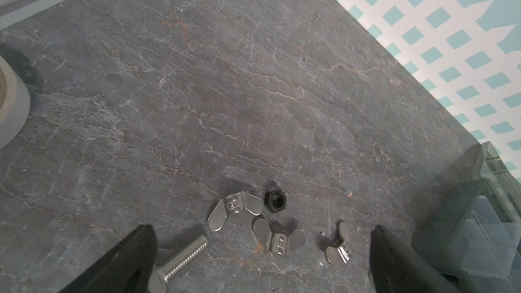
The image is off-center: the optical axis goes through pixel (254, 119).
Measured from the gripper fingertips, where does the black nut sit? Use cm and the camera axes x right, y down, z forward, and give x, y, z.
(1.8, 3.6, 14.5)
Give me the signed offset of the silver bolt from the camera along each of the axes x right, y down, z forward, in cm.
(-6.5, 10.8, 17.7)
